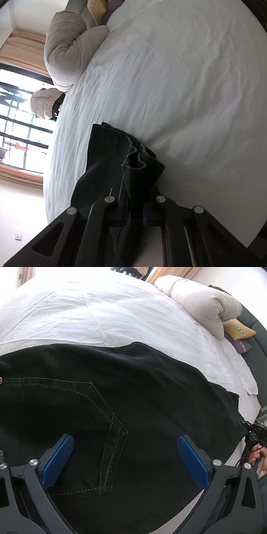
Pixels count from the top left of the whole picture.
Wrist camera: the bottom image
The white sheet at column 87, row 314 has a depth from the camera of 20.7cm.
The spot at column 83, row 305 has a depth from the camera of 21.7cm.
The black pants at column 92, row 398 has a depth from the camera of 13.3cm.
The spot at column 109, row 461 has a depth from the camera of 12.0cm.
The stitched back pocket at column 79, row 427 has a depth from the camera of 11.8cm.
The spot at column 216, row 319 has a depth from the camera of 72.1cm.
